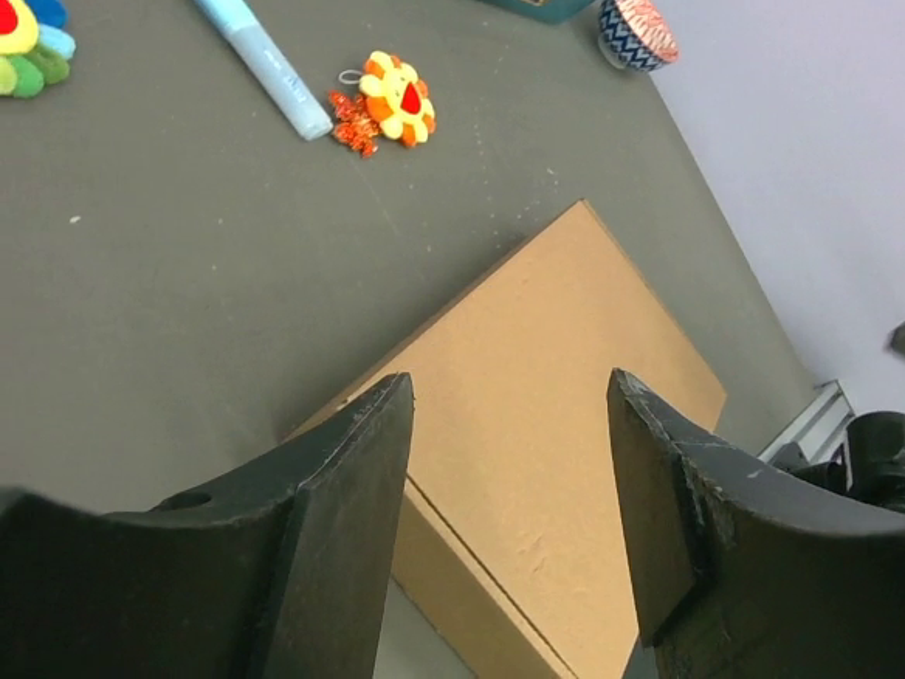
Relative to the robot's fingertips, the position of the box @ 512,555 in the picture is lower.
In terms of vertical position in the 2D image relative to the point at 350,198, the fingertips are further down.
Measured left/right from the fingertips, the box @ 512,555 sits 0.3 centimeters to the right.
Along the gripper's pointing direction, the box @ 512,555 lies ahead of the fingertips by 0.7 centimeters.
